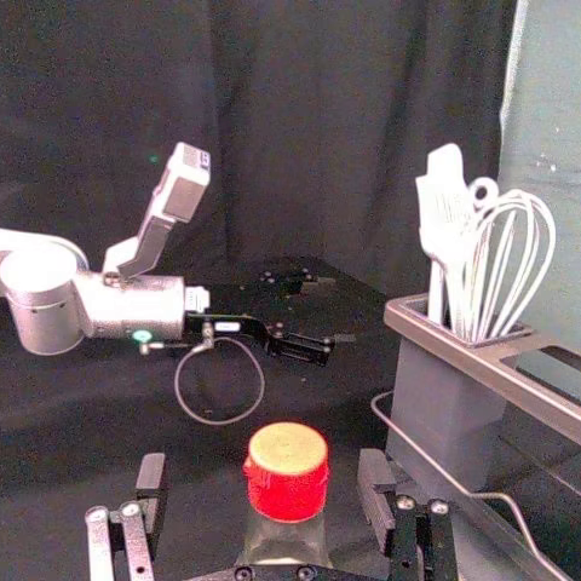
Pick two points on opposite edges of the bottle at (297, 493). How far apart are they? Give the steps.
True span ≈ 2.8 cm
Opposite edges: (249, 492), (326, 495)
Span in the image = √((326 - 249)² + (495 - 492)²) = 77 px
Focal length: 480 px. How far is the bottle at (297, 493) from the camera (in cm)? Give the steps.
Distance from the camera = focal length × true span / span in the image = 480 × 2.8 / 77 = 17.5 cm
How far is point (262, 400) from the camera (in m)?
0.488
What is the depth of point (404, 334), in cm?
30.1
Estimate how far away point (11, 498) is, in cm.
37.3
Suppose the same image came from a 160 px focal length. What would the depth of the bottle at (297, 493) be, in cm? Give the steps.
Distance from the camera = focal length × true span / span in the image = 160 × 2.8 / 77 = 5.8 cm
